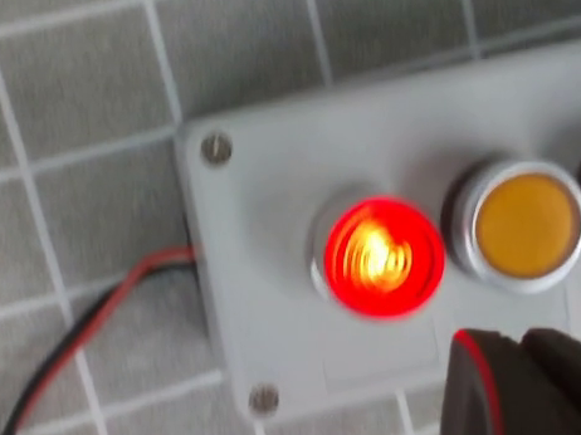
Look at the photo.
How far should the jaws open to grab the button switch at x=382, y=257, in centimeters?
2.5 cm
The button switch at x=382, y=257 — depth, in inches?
6.2 in
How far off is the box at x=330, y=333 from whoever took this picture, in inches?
6.9 in
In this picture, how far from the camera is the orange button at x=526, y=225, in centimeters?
16.5 cm
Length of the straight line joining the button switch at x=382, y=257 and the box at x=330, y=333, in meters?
0.027 m
